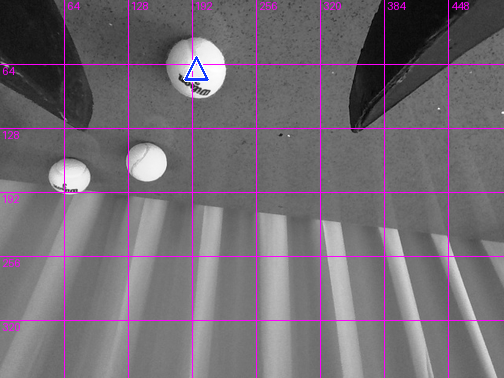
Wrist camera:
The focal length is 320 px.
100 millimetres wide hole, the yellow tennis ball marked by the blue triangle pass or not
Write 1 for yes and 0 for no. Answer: 1
